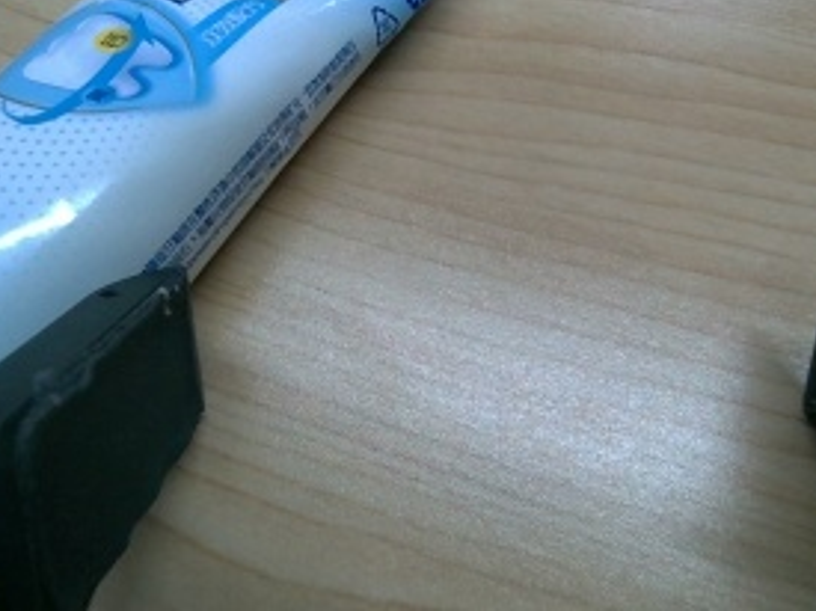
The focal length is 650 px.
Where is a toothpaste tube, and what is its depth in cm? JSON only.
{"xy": [84, 182], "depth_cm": 8.6}
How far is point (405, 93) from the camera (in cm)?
12.7
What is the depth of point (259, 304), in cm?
10.8
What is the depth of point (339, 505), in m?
0.094
